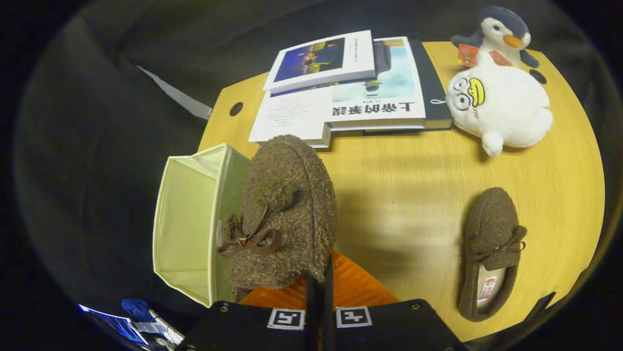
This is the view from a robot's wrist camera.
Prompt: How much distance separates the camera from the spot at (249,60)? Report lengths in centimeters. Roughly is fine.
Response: Approximately 61 cm.

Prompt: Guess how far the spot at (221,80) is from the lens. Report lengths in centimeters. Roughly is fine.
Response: Approximately 73 cm.

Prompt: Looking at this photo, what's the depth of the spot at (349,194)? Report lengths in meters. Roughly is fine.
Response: Approximately 0.36 m.

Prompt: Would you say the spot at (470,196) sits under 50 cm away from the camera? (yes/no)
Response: Yes.

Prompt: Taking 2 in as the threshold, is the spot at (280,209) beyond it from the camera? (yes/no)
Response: Yes.

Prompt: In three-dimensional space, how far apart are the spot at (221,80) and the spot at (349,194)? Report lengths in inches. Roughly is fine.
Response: Approximately 30 in.

